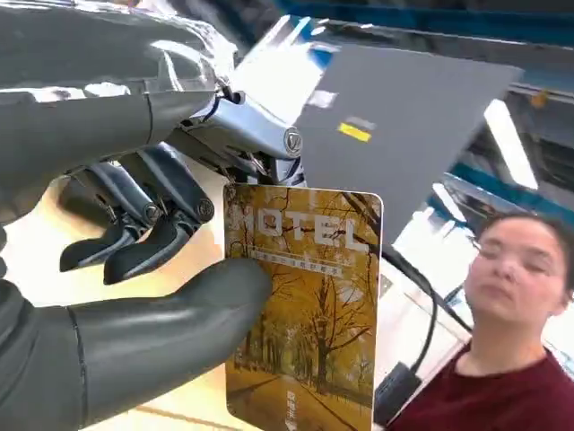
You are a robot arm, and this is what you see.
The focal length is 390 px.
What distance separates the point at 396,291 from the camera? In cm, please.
39.9

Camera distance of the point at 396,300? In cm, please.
40.0

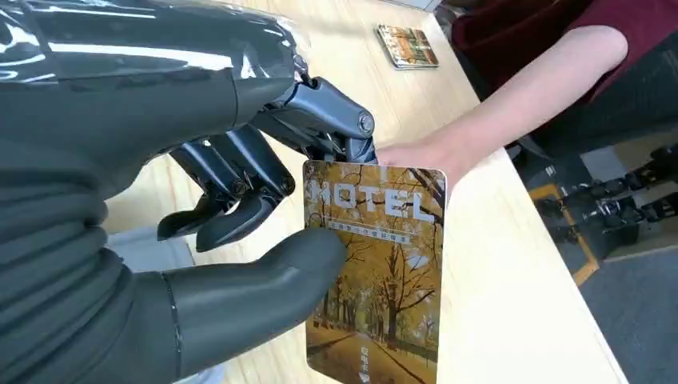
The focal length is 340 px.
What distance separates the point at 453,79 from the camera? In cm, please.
45.5

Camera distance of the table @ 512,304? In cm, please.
35.5

